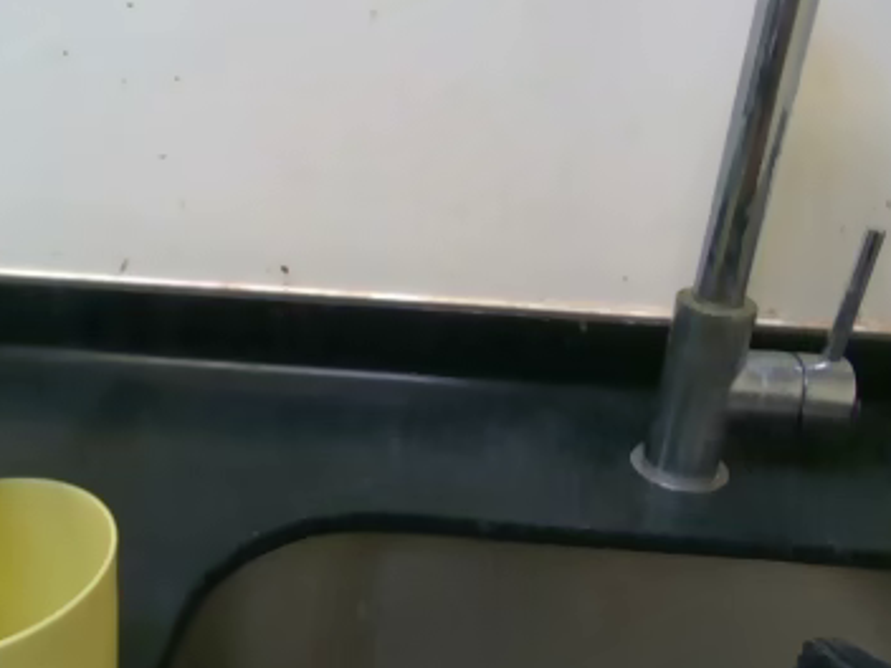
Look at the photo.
- To guide a person at the camera from the yellow cup to the faucet, do I say go right or left?
= right
- If someone said the camera shows the faucet on the gripper's left, would you disagree or agree?
= disagree
- Suppose you trimmed away the left half of the picture. Would most of the yellow cup remain?
= no
- Moving at the same steady speed straight from the camera, which could the gripper reach last, the yellow cup or the faucet?
= the faucet
